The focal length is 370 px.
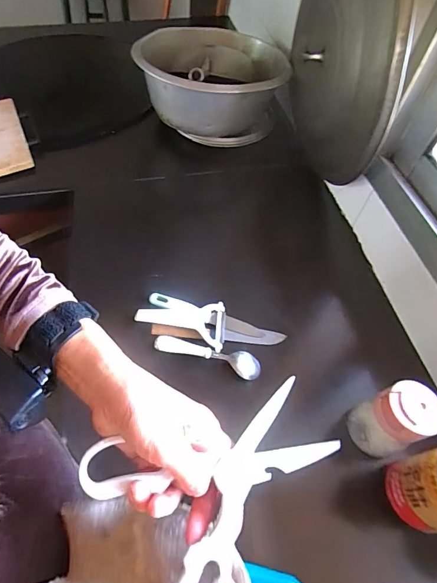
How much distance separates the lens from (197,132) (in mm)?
769

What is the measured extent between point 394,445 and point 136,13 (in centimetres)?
193.7

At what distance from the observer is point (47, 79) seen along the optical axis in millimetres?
1000

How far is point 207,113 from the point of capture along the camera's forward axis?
2.333ft

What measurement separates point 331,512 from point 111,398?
0.509 m

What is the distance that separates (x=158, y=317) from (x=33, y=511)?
0.292 m

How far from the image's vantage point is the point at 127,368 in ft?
0.959

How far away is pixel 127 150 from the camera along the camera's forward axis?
794mm

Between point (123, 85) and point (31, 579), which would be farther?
point (123, 85)

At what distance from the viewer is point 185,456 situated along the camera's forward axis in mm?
280

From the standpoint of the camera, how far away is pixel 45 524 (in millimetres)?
324

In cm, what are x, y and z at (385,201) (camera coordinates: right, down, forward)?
(28.1, -16.0, 64.3)

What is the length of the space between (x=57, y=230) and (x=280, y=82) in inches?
22.23

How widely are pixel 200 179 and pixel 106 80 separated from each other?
1.637 ft

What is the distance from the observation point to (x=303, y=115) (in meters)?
0.823

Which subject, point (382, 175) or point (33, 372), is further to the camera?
point (382, 175)

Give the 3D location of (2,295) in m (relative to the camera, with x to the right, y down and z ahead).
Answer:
(-0.189, 0.002, 0.308)

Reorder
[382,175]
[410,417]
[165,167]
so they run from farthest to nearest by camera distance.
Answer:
[165,167] > [382,175] > [410,417]

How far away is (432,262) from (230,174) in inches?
16.68

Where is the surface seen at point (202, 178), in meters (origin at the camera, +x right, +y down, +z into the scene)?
(-0.038, -0.262, 0.810)

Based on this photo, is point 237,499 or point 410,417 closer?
point 237,499

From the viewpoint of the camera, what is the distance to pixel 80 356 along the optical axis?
0.291 m

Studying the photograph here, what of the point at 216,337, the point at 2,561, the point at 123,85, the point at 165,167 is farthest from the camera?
the point at 123,85
